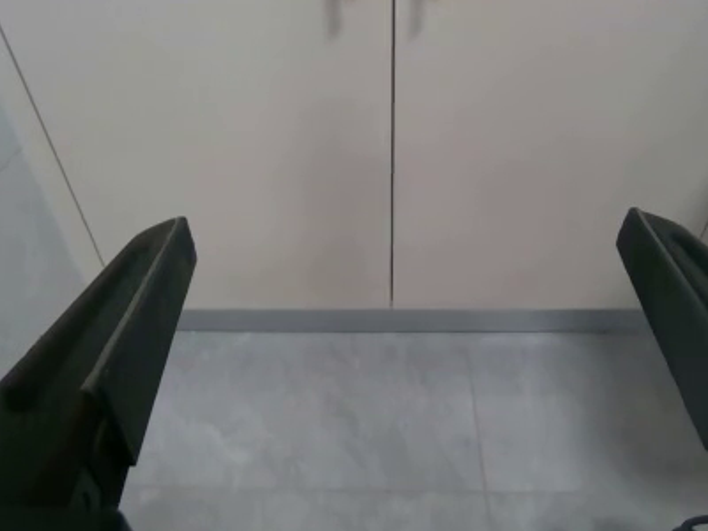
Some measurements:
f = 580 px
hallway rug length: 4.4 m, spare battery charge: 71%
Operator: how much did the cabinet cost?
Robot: i can't tell what the cabinet cost from a photo.
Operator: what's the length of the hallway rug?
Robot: the hallway rug is 4.4 m long.
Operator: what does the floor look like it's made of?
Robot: it looks like it's made of grey tiles, maybe ceramic or stone.
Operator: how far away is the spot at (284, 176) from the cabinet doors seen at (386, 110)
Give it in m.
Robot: 0.156
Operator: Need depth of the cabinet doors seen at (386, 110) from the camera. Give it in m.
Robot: 0.657
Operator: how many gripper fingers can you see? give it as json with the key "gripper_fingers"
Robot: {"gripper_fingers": 2}
